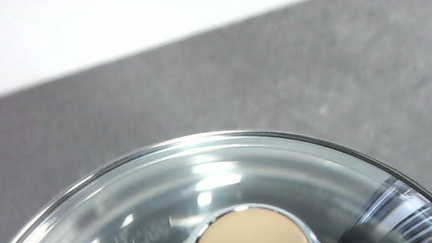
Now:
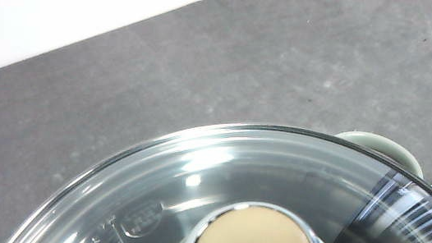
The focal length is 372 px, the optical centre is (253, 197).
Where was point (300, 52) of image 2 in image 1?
[297, 79]
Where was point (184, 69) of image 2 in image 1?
[187, 94]
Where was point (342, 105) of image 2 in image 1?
[337, 129]
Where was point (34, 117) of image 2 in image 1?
[43, 138]
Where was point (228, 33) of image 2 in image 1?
[229, 61]
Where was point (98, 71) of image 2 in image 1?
[106, 95]
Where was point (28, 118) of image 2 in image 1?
[37, 139]
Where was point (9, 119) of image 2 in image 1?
[19, 139]
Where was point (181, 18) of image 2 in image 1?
[185, 47]
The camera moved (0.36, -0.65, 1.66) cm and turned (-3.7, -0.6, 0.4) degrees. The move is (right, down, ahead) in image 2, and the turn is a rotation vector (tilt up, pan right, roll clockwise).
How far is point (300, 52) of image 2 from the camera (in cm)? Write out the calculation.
Match in image 1: (297, 79)
Lens distortion: small
With the camera's turn undone = (297, 79) rotated by (3.7, 0.6, -0.4) degrees = (301, 51)
Parallax in x = 301 - 300 = 1 px, too small to triangulate
Estimated depth ≈ 51.4 cm
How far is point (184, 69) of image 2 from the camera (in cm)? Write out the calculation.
Match in image 1: (187, 94)
Lens distortion: small
With the camera's turn undone = (187, 94) rotated by (3.7, 0.6, -0.4) degrees = (189, 68)
Parallax in x = 189 - 184 = 5 px, too small to triangulate
Estimated depth ≈ 49.0 cm
